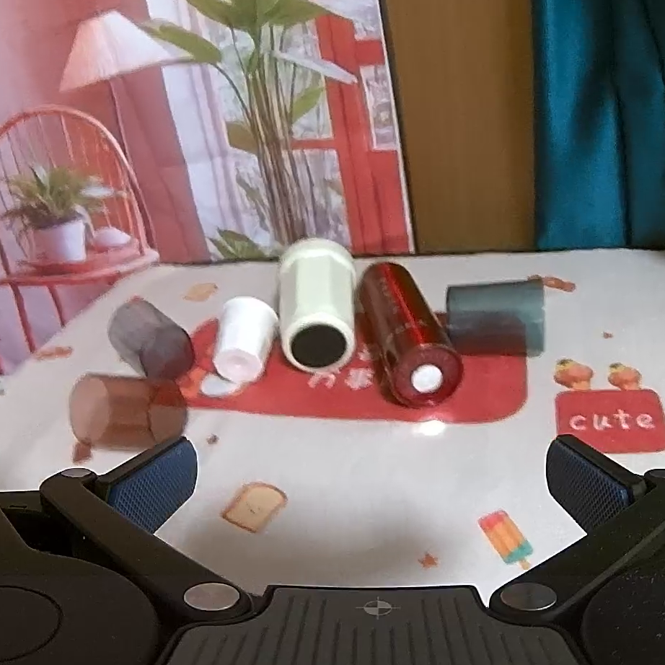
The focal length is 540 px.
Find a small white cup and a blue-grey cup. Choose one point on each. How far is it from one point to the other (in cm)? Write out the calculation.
Small white cup: pixel (244, 339), depth ≈ 49.6 cm
Blue-grey cup: pixel (496, 314), depth ≈ 46.6 cm
Difference in the image plane ≈ 23.0 cm
Depth difference = 49.6 - 46.6 = 3.0 cm
Distance = √(difference in the image plane² + depth difference²) = √(23.0² + 3.0²) = 23.2 cm
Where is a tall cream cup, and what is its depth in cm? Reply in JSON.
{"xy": [318, 303], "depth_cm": 49.0}
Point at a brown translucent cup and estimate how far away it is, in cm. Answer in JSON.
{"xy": [127, 411], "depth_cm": 42.6}
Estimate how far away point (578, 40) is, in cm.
51.3
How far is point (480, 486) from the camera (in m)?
0.361
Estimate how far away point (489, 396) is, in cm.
44.6
